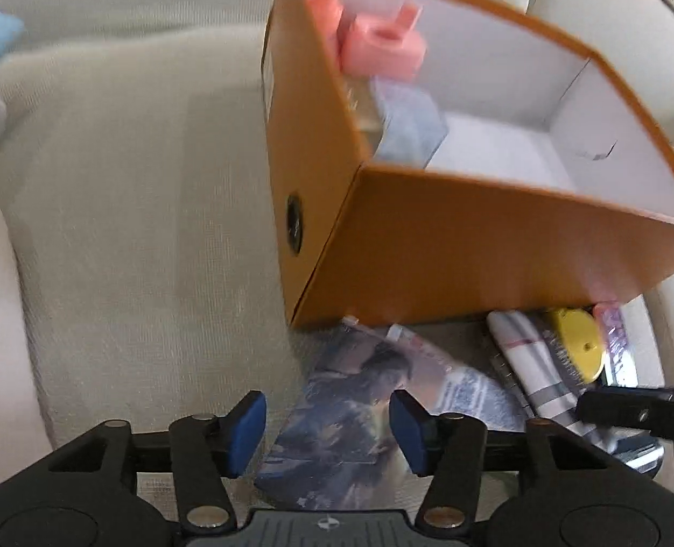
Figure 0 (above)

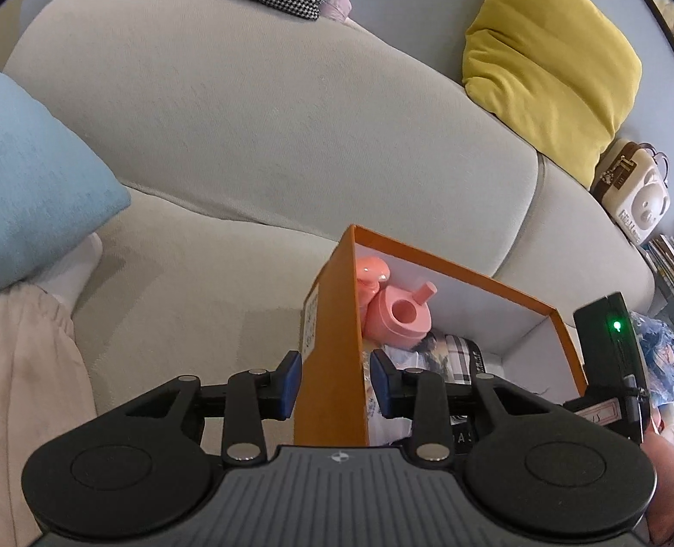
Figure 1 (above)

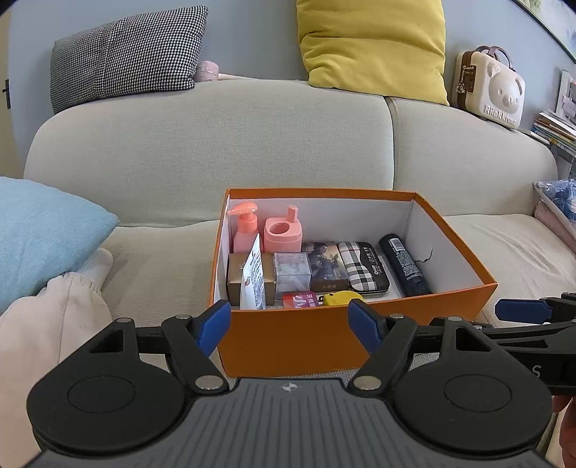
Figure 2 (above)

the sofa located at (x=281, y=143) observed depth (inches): 19.6
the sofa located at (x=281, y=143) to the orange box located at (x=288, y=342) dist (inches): 15.8
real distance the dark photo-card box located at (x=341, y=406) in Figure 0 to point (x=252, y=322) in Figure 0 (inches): 2.6
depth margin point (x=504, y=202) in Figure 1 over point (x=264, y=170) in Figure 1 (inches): 2.9
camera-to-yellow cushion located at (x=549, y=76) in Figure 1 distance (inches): 14.9
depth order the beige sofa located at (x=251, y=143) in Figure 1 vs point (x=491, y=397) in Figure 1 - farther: beige sofa located at (x=251, y=143) in Figure 1
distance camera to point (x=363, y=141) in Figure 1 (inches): 15.2
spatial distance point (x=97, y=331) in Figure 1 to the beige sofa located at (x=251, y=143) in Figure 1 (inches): 10.8
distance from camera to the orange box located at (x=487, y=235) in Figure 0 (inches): 6.0
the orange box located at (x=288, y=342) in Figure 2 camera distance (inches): 8.2
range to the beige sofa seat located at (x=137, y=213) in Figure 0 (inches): 8.8
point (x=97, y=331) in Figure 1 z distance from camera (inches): 8.5
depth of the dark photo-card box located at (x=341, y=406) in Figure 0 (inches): 7.2
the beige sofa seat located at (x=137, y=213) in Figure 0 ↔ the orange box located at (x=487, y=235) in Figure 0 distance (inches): 7.8
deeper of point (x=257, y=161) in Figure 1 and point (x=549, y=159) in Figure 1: point (x=549, y=159) in Figure 1
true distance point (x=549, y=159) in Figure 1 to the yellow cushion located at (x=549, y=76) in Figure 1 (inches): 6.3
